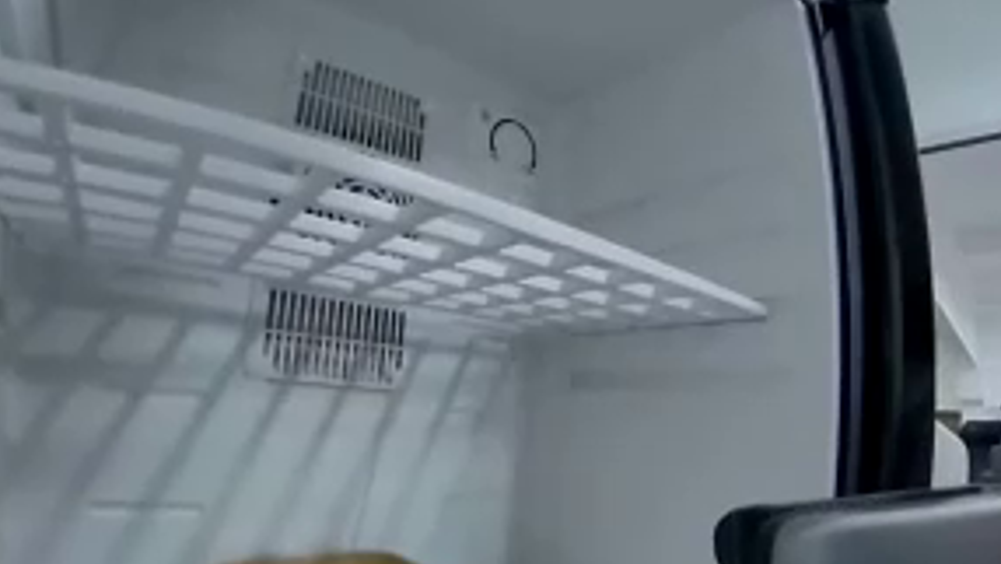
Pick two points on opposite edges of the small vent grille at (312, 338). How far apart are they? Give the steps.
True size ≈ 9.4 cm
Opposite edges: (259, 331), (408, 353)
Apparent size = √((408 - 259)² + (353 - 331)²) = 151 px
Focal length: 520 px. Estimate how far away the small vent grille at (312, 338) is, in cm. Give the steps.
Distance from the camera = focal length · true size / apparent size = 520 · 9.4 / 151 = 32.4 cm
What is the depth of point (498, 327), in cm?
38.0
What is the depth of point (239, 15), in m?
0.274
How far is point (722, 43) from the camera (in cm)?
30.5
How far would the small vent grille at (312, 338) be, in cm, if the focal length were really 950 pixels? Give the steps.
Distance from the camera = focal length · true size / apparent size = 950 · 9.4 / 151 = 59.1 cm
